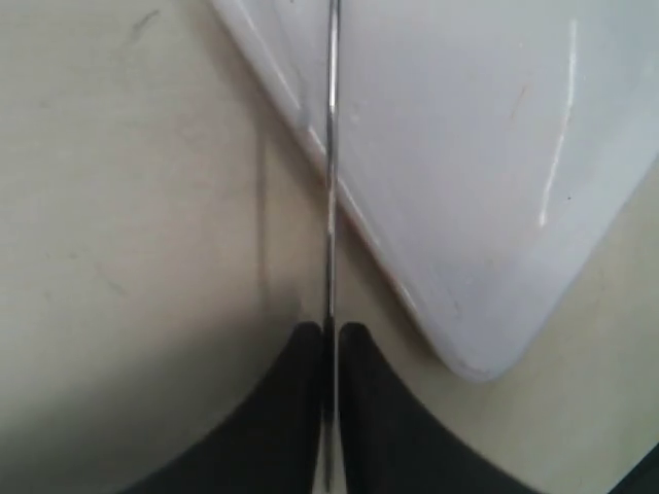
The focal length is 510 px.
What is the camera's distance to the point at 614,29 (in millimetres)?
202

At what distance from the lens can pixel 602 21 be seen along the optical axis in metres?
0.196

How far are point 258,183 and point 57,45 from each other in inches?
1.89

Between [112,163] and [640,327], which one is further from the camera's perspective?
[640,327]

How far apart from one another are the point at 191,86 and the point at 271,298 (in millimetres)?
53

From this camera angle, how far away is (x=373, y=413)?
0.269 feet

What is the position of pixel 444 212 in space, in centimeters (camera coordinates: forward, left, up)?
(15.7, -3.6, 0.4)

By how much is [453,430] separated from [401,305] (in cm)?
7.9

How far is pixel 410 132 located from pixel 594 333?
153 millimetres

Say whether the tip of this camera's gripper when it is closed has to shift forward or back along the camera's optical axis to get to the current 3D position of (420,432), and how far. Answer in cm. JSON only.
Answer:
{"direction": "back", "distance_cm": 4.1}

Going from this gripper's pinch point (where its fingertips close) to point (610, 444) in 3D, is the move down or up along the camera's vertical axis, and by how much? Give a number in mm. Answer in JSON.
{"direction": "down", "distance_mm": 81}

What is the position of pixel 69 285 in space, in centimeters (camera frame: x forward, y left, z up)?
(9.8, 5.0, -1.2)

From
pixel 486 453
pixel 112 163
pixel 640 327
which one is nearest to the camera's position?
pixel 486 453

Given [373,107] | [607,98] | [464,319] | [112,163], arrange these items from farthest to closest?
[607,98] → [464,319] → [373,107] → [112,163]

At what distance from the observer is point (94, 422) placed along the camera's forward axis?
10.4 centimetres

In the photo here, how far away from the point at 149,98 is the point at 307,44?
0.130ft

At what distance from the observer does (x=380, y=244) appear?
0.442 ft

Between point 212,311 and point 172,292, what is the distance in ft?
0.036

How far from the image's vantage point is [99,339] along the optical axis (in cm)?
10.3

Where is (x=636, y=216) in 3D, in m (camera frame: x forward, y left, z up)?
(0.244, -0.147, 0.003)

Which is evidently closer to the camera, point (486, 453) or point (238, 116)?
point (486, 453)

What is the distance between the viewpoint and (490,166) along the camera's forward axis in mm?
167

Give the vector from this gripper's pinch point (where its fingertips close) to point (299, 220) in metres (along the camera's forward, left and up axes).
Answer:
(0.008, 0.009, 0.033)

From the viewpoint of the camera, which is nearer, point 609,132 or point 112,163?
point 112,163

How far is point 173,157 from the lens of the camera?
0.350ft

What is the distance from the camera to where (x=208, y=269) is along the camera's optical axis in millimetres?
114

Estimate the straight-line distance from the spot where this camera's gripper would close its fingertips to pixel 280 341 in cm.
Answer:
1.6
